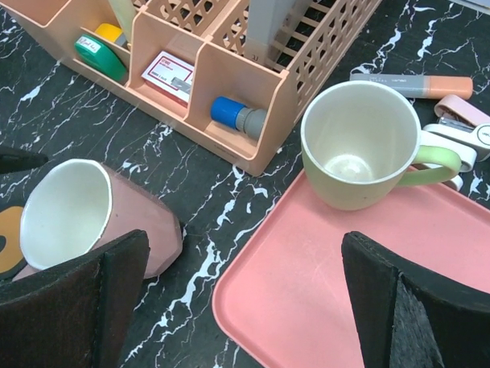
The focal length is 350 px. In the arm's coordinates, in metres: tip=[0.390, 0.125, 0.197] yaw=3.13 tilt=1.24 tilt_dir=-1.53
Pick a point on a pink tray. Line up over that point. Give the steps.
Pink tray: at (282, 313)
Where the gripper would land: (280, 286)
Gap right in the image ≈ 0.001 m
Gap up in the image ≈ -0.023 m
Image right, in the arm's axes = (cos(yaw), sin(yaw)) = (cos(3.13), sin(3.13)) = (-1.000, 0.012)
Image up, in the arm's axes = (-sin(yaw), cos(yaw)) = (-0.012, -1.000)
Move = gap right · image right + gap up · image up = 0.001 · (-1.000, 0.012) + (-0.023) · (-0.012, -1.000) = (-0.001, 0.023) m
Target = tip + move = (0.390, 0.125) + (-0.001, 0.023) = (0.389, 0.148) m
Length of the move = √((-0.001)² + 0.023²) = 0.023 m
Already lined up (within 0.02 m)? 0.023 ≥ 0.02, so no
